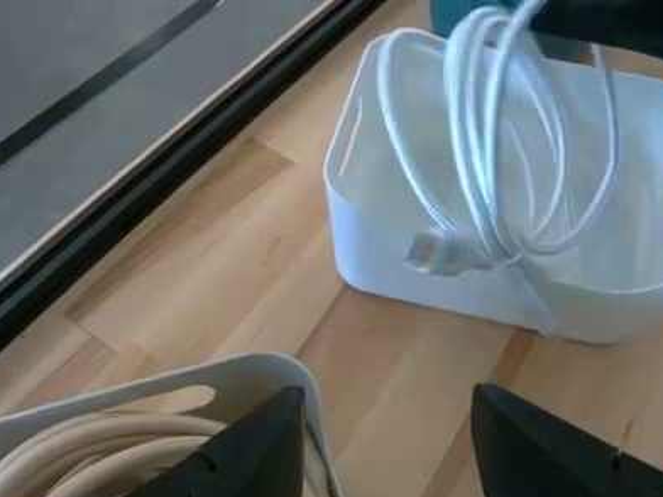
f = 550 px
Q: lateral offset of the beige bin at column 244, row 381 from the end effector's fingertips.
(A) left 5 centimeters
(B) right 5 centimeters

(A) left 5 centimeters

How far from the tips of my gripper is the beige coil at column 83, row 465?
(A) 35 centimeters
(B) 12 centimeters
(C) 21 centimeters

(B) 12 centimeters

Along the gripper's pointing direction, how far is the fingertip plane from the beige bin at column 244, row 381?
(A) 62 centimeters
(B) 34 centimeters
(C) 18 centimeters
(D) 10 centimeters

(D) 10 centimeters

